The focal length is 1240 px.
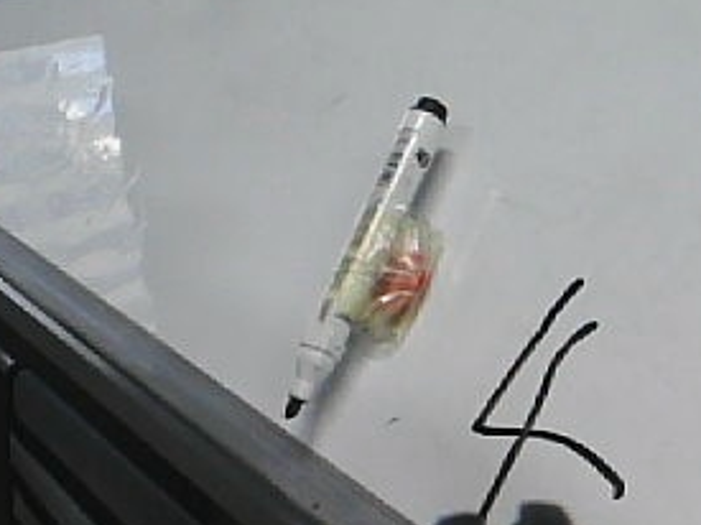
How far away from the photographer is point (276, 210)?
0.540 meters

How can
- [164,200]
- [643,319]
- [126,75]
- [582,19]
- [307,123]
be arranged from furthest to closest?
[126,75] > [164,200] > [307,123] > [582,19] > [643,319]

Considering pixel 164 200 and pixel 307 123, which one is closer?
pixel 307 123

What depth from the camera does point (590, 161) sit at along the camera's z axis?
434mm

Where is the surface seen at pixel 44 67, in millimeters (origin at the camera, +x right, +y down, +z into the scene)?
(-173, -112, 746)

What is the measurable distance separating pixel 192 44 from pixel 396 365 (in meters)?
0.272

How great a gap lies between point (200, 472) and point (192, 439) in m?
0.015

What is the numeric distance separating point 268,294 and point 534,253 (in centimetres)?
12.9

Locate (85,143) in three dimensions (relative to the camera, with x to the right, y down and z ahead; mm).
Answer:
(-137, -62, 677)

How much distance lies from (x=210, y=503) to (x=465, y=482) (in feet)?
0.700

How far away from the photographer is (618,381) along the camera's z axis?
0.382m

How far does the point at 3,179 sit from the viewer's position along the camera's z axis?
71.3 cm

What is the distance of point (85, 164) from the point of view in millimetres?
666

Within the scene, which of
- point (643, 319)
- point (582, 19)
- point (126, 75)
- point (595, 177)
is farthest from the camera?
point (126, 75)

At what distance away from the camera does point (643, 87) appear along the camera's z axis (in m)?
0.435

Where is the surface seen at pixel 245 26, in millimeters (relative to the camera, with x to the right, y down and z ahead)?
(-51, -116, 628)

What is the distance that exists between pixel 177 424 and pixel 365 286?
11.9cm

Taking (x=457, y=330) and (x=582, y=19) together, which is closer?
(x=457, y=330)

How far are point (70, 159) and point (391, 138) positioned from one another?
23.3 centimetres

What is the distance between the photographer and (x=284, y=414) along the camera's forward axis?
0.440 m

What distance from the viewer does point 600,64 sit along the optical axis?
17.86 inches

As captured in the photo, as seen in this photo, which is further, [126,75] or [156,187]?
[126,75]

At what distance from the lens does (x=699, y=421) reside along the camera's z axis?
1.165 ft
